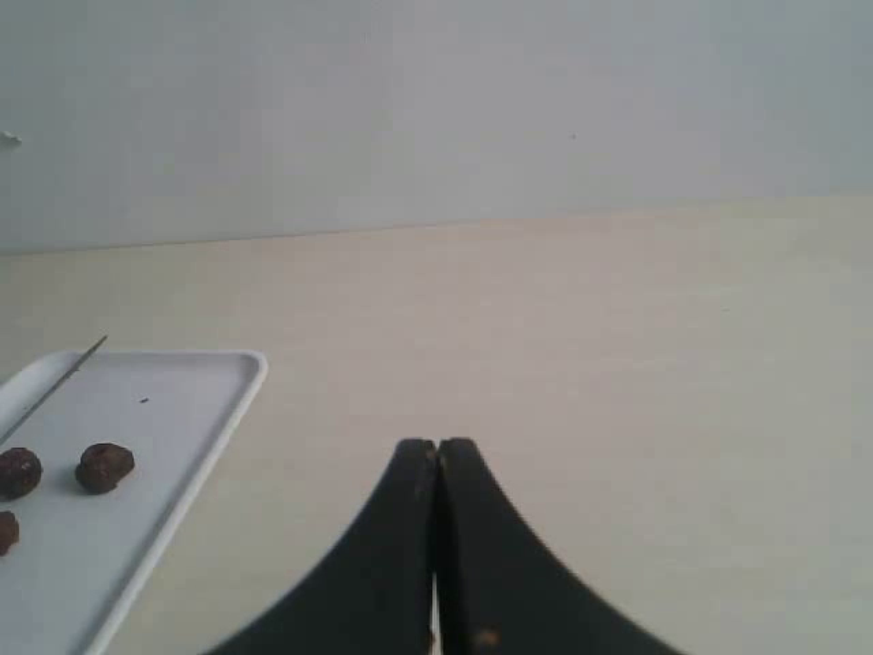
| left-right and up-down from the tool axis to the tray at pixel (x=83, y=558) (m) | 0.182 to the left, 0.180 down |
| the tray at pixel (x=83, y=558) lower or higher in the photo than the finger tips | lower |
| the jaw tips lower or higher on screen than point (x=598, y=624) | higher |
